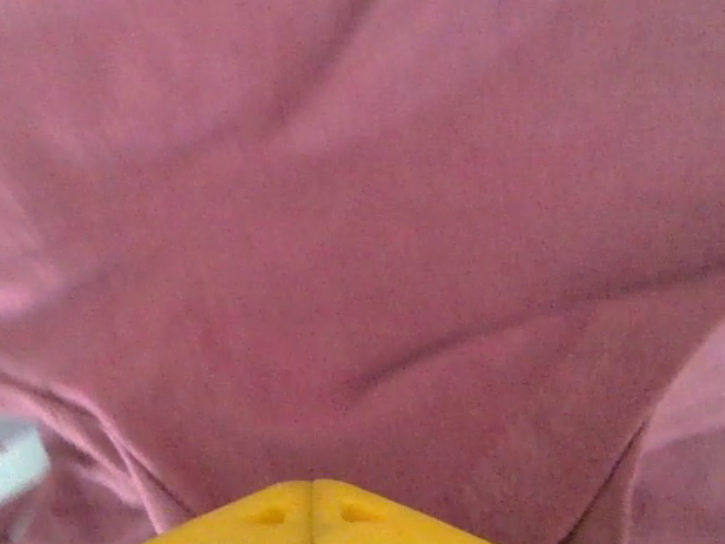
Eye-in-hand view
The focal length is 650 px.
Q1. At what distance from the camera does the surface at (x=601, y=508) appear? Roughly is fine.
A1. Around 13 centimetres.

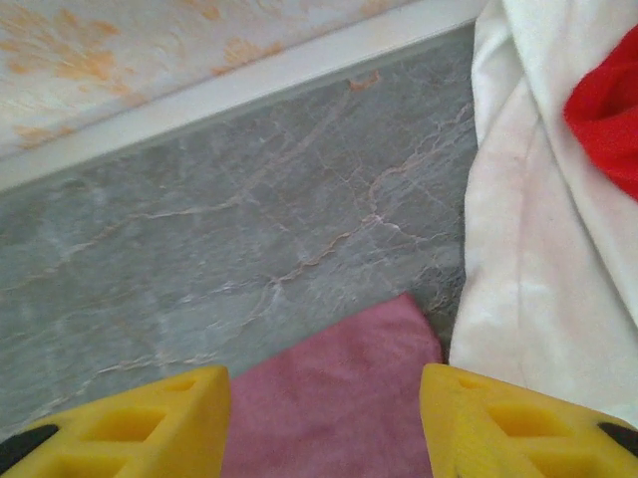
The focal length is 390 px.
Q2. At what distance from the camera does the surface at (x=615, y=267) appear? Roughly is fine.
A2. Around 13 centimetres.

